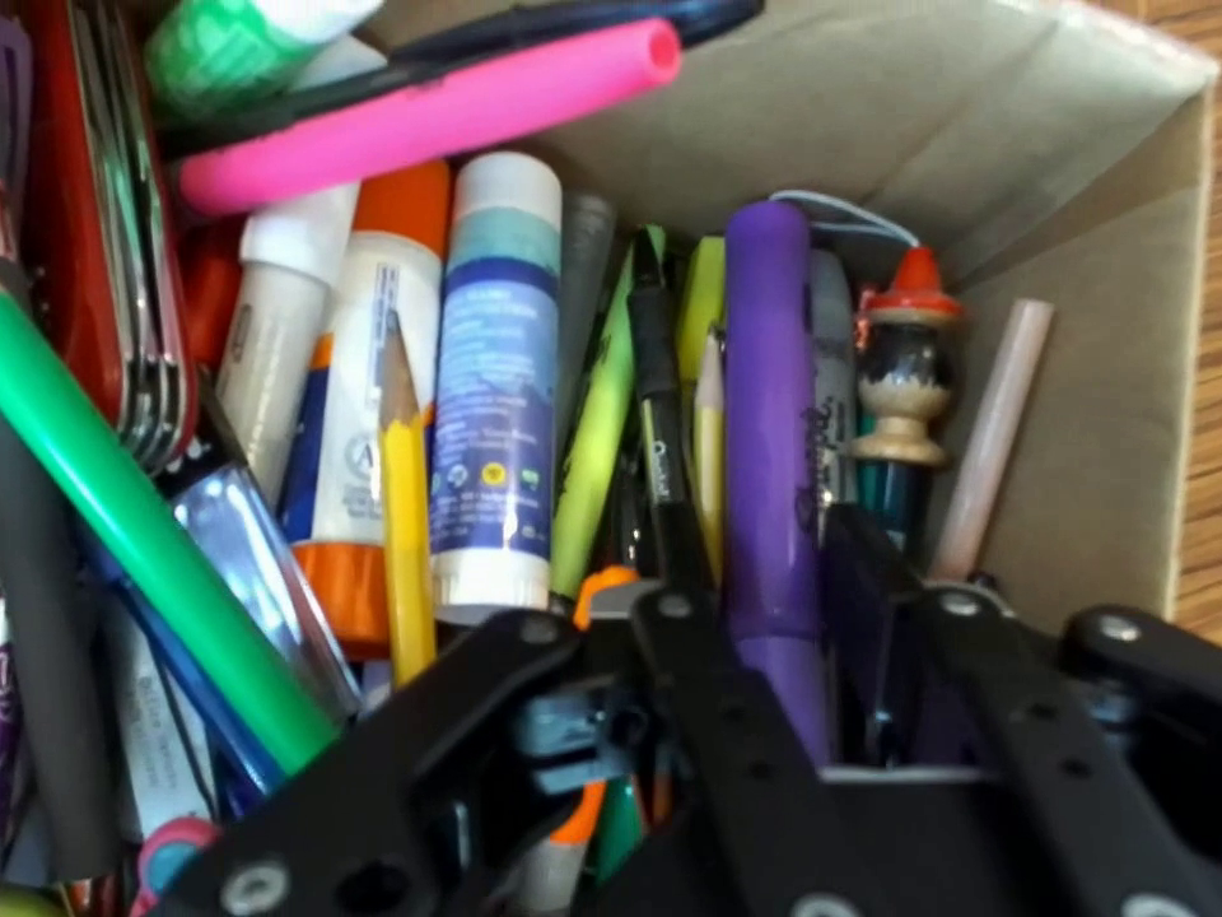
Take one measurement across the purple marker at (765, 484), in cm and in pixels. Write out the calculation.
Real span ≈ 1.7 cm
Edge pixels: (725, 487), (815, 482)
Span in the image = sqrt((815 - 725)^2 + (487 - 482)^2) = 90 px
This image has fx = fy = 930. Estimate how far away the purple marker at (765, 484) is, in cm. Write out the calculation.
Depth = focal length * real span / span in the image = 930 * 1.7 / 90 = 17.6 cm
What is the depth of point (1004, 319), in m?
0.185
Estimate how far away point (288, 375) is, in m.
0.166
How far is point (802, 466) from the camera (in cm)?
17.7
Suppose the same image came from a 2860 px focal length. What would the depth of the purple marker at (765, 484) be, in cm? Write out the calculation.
Depth = focal length * real span / span in the image = 2860 * 1.7 / 90 = 54.0 cm
